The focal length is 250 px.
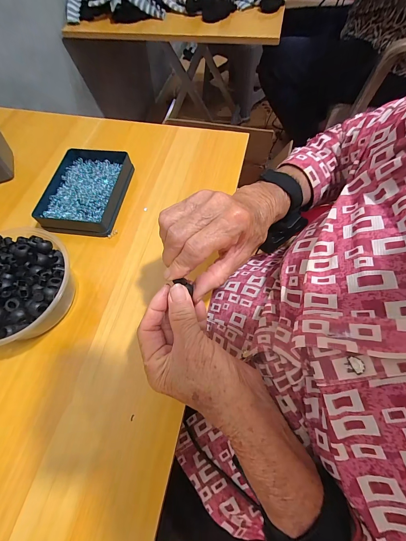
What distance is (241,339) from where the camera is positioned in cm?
26.8

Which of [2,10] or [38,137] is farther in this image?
[2,10]

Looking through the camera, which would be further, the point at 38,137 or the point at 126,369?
the point at 38,137

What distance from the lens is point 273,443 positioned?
0.18 metres

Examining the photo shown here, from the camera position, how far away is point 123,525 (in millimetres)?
223

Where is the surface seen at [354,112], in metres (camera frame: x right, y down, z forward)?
(0.454, -0.475, 0.744)

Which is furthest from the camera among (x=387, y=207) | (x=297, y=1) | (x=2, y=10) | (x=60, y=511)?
(x=297, y=1)

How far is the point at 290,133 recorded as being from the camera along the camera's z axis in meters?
0.95

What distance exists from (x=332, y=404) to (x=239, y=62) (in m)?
1.59

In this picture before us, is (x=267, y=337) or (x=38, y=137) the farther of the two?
(x=38, y=137)

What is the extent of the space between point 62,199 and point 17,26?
22.48 inches

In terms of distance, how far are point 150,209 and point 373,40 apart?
2.582 ft

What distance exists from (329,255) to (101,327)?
0.879 ft

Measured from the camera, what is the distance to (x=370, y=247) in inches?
7.72

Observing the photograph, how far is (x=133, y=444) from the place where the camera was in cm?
25.2

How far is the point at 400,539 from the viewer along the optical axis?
148mm

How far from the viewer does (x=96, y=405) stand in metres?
0.27

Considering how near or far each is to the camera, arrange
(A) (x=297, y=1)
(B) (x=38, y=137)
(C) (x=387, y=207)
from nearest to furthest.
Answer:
(C) (x=387, y=207)
(B) (x=38, y=137)
(A) (x=297, y=1)

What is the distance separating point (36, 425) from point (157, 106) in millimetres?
1528

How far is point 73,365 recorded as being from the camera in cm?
29.0

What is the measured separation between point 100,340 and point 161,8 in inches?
34.51

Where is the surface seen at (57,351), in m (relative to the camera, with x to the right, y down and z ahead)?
(-0.174, 0.098, 0.298)

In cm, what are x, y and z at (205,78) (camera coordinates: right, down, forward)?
(1.2, -91.7, 118.7)
